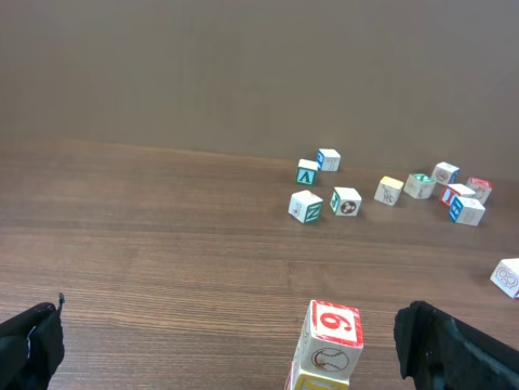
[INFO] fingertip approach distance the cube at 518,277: 22.3 cm
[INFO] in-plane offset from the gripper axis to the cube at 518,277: right by 30.0 cm and down by 16.8 cm
